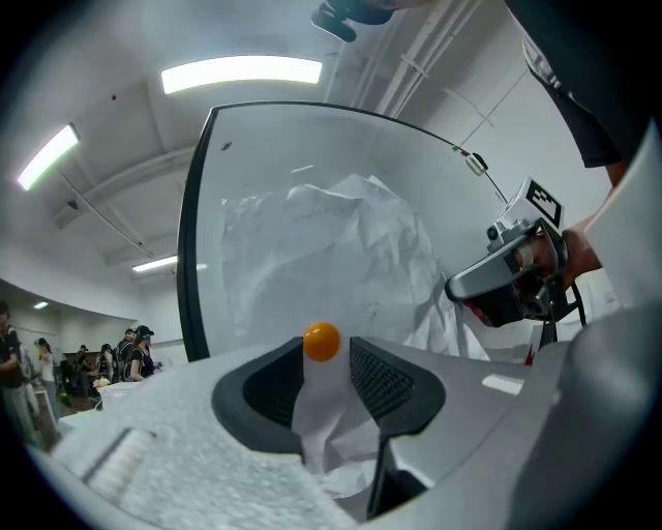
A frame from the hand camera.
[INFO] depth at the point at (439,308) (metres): 0.138
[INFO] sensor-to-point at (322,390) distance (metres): 0.104
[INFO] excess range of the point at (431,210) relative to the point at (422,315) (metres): 0.100
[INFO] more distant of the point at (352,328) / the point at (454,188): point at (454,188)
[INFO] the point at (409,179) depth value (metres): 0.257
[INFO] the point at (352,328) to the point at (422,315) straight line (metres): 0.071
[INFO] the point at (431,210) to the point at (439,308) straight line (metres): 0.179
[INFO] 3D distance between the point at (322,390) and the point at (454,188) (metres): 0.474
